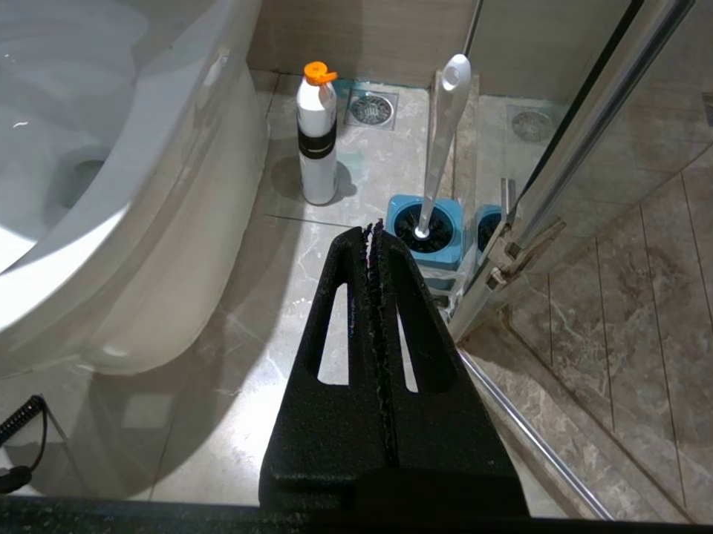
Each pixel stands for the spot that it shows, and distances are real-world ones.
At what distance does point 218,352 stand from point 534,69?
723 mm

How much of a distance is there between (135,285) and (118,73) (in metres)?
0.25

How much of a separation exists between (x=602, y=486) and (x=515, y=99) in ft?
2.16

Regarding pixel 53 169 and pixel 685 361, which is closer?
pixel 53 169

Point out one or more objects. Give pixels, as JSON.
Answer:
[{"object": "toilet brush", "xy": [444, 140]}]

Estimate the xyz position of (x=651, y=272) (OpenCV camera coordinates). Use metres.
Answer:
(0.442, 0.009, 0.759)

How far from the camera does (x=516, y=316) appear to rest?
71.4 cm

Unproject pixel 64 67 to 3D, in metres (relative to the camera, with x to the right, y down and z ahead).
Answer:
(-0.336, -0.229, 0.522)

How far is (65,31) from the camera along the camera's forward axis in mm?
497

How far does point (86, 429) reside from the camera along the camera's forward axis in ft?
2.09

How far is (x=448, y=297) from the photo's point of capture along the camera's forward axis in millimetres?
672

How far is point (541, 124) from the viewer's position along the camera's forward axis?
0.89 metres

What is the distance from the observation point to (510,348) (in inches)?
26.81

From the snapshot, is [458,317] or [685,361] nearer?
[458,317]

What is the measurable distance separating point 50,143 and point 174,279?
0.23 meters

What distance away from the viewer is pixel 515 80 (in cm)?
89.1

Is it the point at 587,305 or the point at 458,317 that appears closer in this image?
the point at 458,317

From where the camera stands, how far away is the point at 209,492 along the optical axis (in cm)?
60.5
